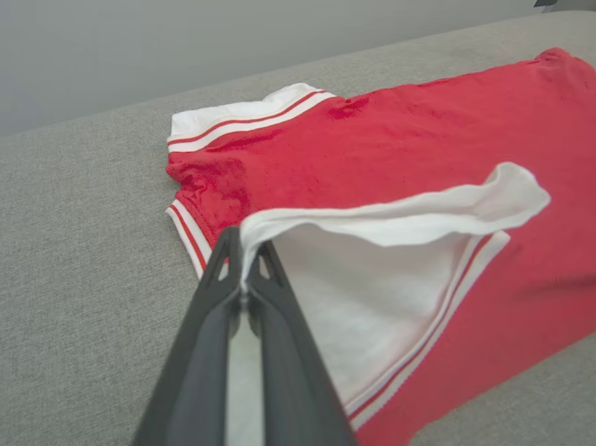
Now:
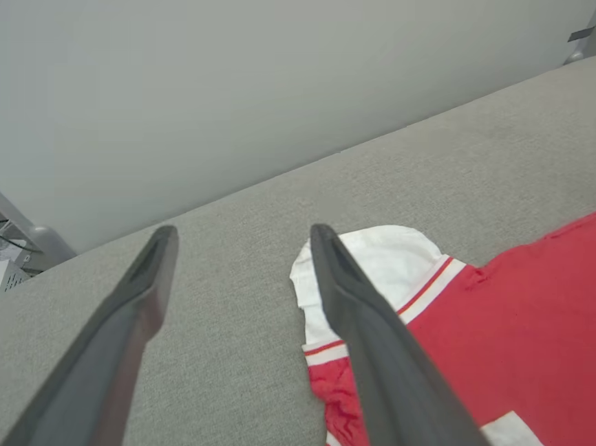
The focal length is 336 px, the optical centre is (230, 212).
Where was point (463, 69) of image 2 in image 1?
[430, 17]
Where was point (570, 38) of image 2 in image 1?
[537, 3]
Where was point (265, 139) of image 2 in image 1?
[220, 60]
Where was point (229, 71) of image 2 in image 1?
out of view
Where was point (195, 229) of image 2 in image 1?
[119, 118]
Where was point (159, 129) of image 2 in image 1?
[97, 23]
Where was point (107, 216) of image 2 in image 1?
[33, 128]
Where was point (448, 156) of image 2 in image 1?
[405, 69]
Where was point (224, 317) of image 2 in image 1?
[134, 196]
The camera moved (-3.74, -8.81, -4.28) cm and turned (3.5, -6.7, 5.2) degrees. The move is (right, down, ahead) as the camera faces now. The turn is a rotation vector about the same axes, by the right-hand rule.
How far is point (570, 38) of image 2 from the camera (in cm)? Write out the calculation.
Same point in image 1: (537, 3)
Lens distortion: too large to triangulate
Depth ≈ 64.8 cm
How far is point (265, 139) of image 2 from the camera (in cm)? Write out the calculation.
Same point in image 1: (220, 60)
Lens distortion: small
Corrected for the turn = (220, 60) rotated by (-3.5, 6.7, -5.2) degrees = (247, 84)
Parallax in y = 84 - 139 = -55 px
Pixels from centre = 84 - 212 = -128 px
Depth = (focal length · move down - pixels from centre · move ahead) / parallax = (336 · (-8.81) - (-128) · (-4.28)) / (-55) = (-2960.16 - 547.84) / (-55) = -3508 / (-55) = 63.8 cm
